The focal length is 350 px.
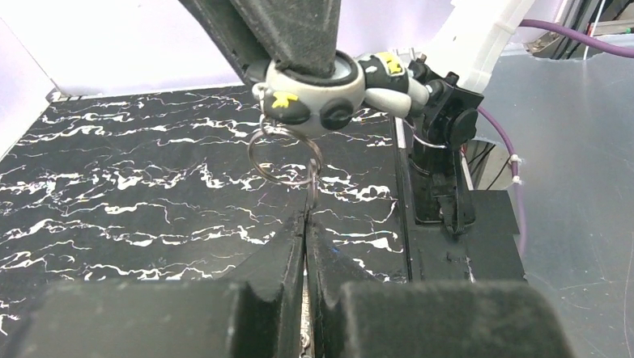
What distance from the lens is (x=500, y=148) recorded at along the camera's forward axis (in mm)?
492

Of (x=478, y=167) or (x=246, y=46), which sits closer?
(x=246, y=46)

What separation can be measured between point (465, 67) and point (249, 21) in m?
0.313

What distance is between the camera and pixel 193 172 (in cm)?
54.0

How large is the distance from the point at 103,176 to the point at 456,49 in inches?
21.55

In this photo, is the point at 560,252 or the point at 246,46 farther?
the point at 560,252

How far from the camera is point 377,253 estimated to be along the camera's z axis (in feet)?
1.356

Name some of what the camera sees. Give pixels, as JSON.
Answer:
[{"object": "thin key", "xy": [312, 183]}, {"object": "metal ring", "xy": [284, 153]}]

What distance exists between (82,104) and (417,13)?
688 millimetres

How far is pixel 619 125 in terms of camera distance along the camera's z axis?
491 millimetres

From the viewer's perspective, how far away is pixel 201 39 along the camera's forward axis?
2.197ft

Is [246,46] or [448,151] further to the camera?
[448,151]

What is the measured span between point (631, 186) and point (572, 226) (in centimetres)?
10.2

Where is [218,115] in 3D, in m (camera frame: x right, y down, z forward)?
(-0.177, -0.113, 0.624)

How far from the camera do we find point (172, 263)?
438mm

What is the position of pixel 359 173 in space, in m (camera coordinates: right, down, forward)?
(0.060, -0.008, 0.495)

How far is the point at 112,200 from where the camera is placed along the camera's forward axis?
20.57 inches

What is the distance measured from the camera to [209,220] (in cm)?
47.5
